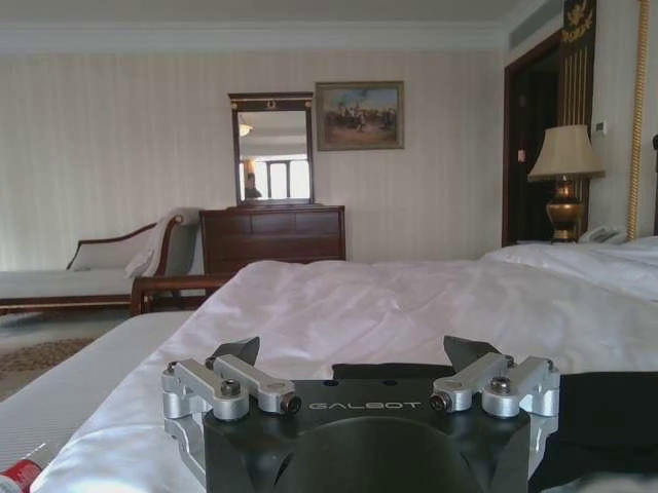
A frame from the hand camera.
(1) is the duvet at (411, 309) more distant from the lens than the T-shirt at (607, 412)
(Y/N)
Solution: Y
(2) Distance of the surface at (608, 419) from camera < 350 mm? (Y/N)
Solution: N
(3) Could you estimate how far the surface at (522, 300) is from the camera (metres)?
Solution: 0.992
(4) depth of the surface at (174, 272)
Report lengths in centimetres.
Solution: 317.8
